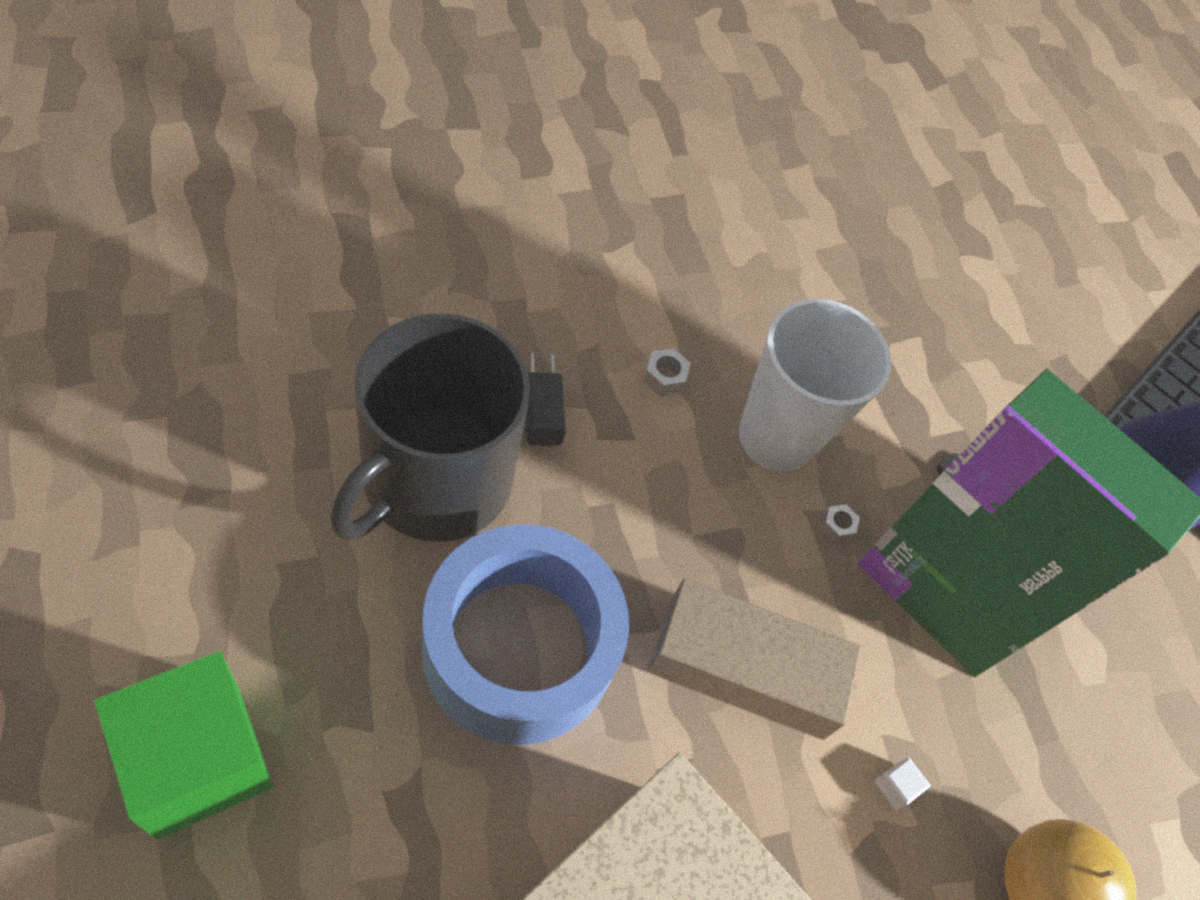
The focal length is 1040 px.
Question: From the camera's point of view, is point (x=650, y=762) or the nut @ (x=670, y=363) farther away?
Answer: The nut @ (x=670, y=363).

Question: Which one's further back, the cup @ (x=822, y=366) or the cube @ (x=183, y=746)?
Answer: The cup.

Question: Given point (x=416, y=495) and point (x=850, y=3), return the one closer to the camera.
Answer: Point (x=416, y=495).

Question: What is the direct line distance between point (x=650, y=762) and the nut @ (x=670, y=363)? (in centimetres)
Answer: 25.3 centimeters.

